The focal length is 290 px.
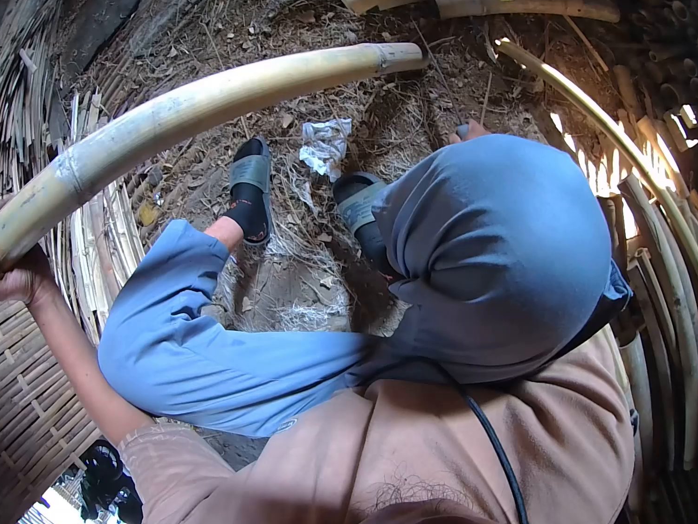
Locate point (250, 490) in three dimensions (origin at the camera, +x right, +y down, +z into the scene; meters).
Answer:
(-0.091, 0.211, 0.191)

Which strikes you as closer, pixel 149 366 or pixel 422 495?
pixel 422 495

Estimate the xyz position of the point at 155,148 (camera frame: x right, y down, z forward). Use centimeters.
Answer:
(-19.7, -11.8, 22.7)

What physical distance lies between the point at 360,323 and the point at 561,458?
638mm

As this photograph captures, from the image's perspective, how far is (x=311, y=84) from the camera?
355mm

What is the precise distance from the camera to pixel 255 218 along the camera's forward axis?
66.4 cm

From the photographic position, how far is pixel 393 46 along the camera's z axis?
0.449m

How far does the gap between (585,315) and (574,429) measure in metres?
0.091

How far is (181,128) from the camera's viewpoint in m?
0.244

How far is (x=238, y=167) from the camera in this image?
0.665 metres

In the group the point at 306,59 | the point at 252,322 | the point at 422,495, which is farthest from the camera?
the point at 252,322

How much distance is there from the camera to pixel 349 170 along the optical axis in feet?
2.142

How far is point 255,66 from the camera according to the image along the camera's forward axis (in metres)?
0.289

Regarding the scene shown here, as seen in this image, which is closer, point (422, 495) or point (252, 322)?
point (422, 495)

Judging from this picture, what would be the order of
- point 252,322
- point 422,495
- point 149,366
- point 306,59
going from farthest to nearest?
1. point 252,322
2. point 306,59
3. point 149,366
4. point 422,495

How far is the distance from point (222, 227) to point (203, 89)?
0.345 m

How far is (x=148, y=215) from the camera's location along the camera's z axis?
2.719 feet

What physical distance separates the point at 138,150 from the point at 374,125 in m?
0.522

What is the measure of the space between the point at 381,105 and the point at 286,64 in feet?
1.101

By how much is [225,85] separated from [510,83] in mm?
655

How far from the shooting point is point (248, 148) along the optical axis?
26.75 inches

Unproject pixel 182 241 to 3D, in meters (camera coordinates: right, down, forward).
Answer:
(-0.290, -0.038, 0.439)
